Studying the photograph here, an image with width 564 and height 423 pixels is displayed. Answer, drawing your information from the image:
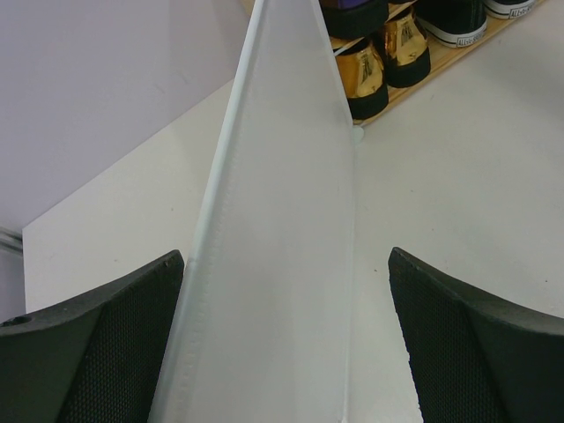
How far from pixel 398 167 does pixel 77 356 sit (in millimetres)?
467

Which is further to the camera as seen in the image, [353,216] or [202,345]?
[353,216]

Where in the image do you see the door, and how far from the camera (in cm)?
[273, 264], 20.0 cm

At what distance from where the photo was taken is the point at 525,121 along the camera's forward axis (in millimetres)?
453

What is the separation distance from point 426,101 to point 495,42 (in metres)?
0.145

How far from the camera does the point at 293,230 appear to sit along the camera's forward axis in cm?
23.9

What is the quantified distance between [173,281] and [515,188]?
434 mm

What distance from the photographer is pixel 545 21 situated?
512 mm

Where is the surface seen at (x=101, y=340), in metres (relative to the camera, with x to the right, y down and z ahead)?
(-0.047, 0.032, 0.086)

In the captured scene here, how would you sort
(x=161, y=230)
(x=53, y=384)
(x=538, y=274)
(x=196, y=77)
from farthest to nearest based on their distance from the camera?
(x=196, y=77), (x=161, y=230), (x=538, y=274), (x=53, y=384)

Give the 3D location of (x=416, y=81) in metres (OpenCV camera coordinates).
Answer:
(0.196, -0.199, 0.520)

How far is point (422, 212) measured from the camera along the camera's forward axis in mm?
445

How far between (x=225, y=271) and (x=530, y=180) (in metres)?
0.426

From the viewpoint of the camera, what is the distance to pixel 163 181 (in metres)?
0.632

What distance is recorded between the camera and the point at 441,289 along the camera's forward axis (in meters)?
0.098

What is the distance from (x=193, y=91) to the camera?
0.679 meters

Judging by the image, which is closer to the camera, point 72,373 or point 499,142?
point 72,373

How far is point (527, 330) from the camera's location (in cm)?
6.4
